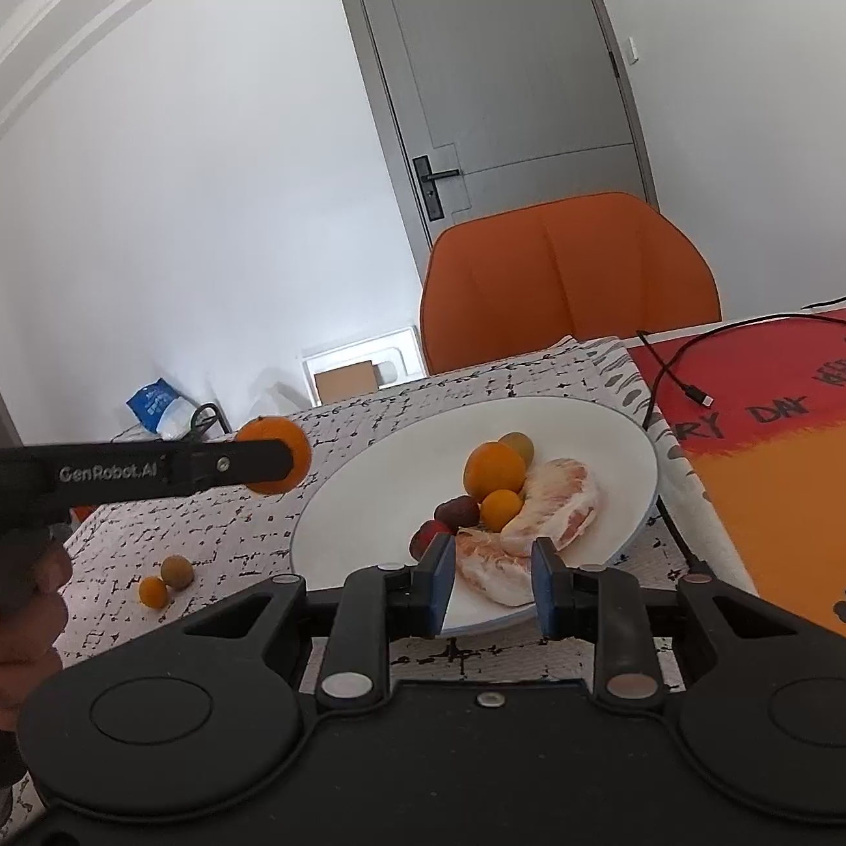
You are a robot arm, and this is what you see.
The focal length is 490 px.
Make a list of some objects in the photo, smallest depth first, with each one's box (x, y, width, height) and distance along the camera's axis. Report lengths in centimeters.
- peeled pomelo segment: [456, 528, 78, 79]; 22.1 cm
- peeled pomelo segment: [500, 458, 100, 97]; 24.4 cm
- white plate: [291, 397, 367, 238]; 29.8 cm
- orange chair: [420, 193, 300, 181]; 74.8 cm
- blue plastic package: [126, 378, 56, 55]; 163.8 cm

